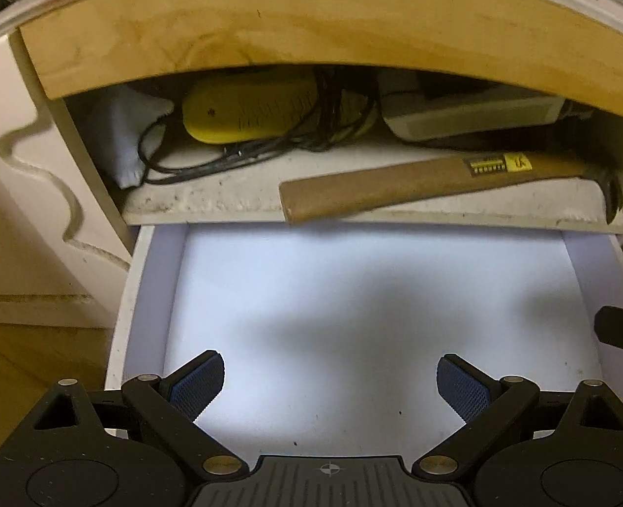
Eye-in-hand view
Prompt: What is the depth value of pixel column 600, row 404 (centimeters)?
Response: ~6.7 cm

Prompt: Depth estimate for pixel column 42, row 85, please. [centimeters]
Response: ~13.9 cm

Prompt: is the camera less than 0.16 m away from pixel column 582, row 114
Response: no

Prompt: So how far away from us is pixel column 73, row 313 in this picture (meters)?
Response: ~0.356 m

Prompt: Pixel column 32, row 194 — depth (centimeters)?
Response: ~19.4 cm

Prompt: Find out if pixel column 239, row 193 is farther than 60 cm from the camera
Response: no

